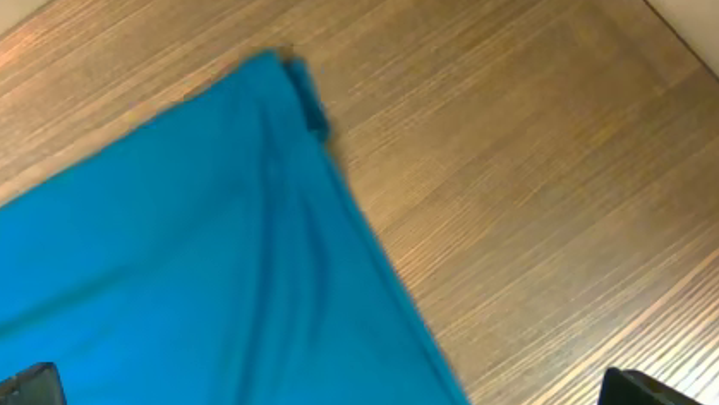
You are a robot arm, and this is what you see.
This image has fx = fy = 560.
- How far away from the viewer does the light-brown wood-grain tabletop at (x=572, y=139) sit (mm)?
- 459 millimeters
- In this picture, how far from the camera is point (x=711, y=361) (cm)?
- 43.5 centimeters
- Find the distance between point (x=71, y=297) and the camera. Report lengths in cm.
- 43.8 centimeters
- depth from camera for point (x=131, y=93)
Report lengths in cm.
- 46.2 centimeters
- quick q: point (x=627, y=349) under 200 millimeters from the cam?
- no
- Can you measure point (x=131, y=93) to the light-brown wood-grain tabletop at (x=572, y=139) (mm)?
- 369 millimeters
